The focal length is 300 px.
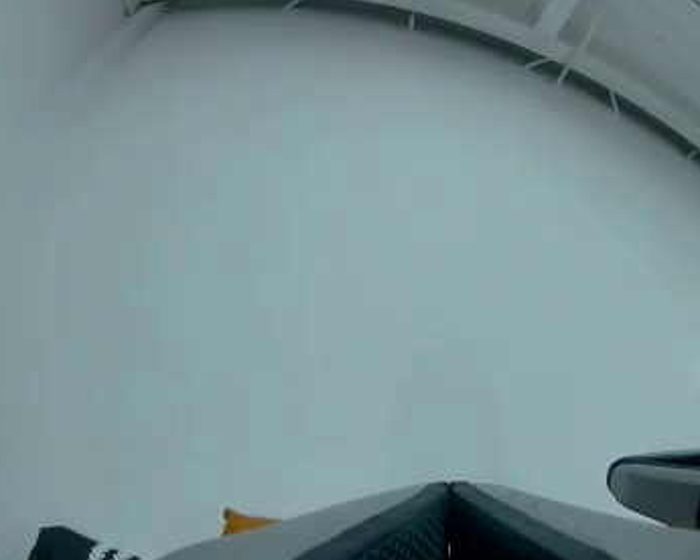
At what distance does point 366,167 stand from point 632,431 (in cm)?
122.7

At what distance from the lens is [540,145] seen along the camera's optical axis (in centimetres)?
105.0

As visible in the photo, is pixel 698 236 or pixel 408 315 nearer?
pixel 408 315

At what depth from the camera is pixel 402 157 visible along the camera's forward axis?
98.5cm

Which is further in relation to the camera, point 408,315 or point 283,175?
point 283,175

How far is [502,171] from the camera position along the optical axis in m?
0.983

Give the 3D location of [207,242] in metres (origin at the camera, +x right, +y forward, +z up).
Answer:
(-0.391, 0.873, 0.107)

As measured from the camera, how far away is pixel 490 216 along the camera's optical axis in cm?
91.0

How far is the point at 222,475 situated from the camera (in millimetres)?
656

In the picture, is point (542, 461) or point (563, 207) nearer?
point (542, 461)

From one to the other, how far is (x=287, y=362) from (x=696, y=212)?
209.2 centimetres

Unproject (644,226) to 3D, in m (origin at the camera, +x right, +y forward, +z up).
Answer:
(1.213, 0.930, 0.293)

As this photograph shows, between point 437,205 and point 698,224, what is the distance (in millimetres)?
1527

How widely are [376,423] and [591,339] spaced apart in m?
0.721

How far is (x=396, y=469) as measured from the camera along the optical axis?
646 mm

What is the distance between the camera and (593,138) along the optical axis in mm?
1100

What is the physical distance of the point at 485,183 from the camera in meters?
0.959
